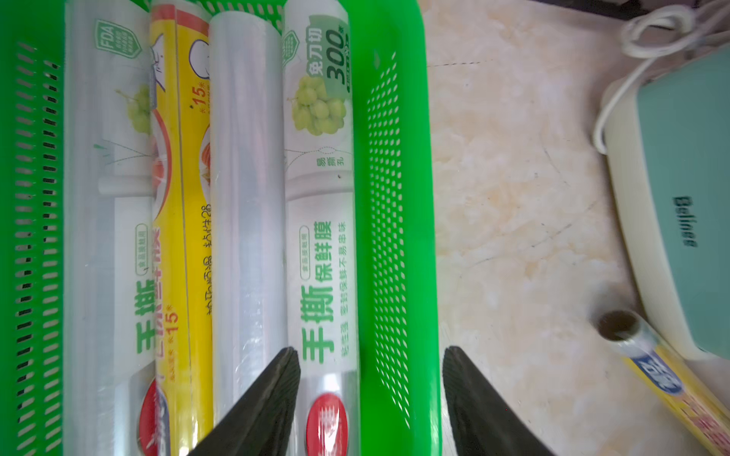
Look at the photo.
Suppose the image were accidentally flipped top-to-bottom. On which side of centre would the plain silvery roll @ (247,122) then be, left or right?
Left.
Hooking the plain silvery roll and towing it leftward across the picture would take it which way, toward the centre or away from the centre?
Away from the centre.
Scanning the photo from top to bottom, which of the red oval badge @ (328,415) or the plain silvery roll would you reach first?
The plain silvery roll.
